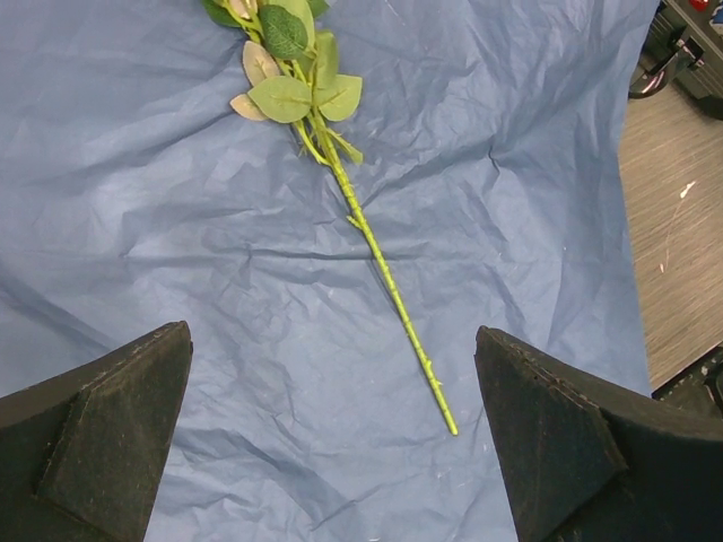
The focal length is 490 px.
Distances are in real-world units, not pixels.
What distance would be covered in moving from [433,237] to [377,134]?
0.09 meters

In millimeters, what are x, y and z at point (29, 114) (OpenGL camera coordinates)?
(-209, 99, -296)

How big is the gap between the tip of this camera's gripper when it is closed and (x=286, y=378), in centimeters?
20.2

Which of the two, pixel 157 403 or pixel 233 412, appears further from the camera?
pixel 233 412

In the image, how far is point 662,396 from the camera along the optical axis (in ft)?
1.52

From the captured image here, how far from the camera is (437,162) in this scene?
38.2 centimetres

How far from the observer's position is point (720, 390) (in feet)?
1.56

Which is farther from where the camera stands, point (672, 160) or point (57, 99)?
point (672, 160)

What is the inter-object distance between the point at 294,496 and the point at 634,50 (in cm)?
46.8

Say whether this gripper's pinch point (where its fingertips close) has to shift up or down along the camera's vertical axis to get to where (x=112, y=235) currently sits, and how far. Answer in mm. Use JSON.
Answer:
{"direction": "up", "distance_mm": 42}

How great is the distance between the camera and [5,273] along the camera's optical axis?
283mm

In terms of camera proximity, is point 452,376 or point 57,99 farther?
point 452,376

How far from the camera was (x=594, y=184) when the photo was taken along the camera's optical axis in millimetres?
449

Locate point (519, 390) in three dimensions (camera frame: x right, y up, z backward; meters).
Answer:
(0.037, -0.028, -0.116)

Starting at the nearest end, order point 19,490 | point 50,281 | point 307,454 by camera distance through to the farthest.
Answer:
point 19,490 → point 50,281 → point 307,454

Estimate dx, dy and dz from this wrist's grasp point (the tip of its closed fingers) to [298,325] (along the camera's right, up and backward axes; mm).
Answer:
(-35, -20, -196)

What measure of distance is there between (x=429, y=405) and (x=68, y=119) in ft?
1.06

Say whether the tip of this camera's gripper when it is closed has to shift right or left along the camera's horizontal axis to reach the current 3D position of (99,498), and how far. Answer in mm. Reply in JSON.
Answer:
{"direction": "left", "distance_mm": 40}

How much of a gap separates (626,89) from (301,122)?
0.31 metres

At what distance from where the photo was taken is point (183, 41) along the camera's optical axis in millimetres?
334

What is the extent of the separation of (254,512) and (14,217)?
24.1 cm

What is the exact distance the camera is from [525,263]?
416mm

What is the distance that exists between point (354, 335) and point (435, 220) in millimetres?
112

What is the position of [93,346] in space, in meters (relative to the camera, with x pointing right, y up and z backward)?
(-0.169, -0.047, -0.298)

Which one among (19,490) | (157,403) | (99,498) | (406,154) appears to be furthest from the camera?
(406,154)

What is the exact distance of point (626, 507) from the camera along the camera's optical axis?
2.90 inches

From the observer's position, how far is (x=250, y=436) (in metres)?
0.32
